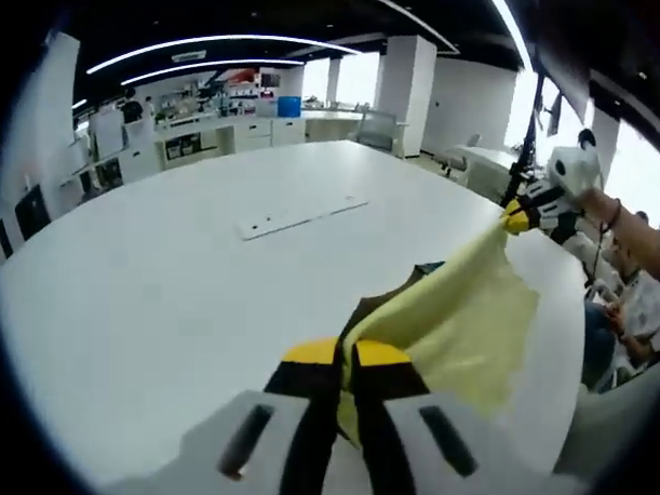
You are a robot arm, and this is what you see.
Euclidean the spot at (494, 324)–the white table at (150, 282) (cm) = 49
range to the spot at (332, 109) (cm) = 435
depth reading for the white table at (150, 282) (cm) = 27
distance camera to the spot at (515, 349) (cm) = 20
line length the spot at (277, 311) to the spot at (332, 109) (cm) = 512
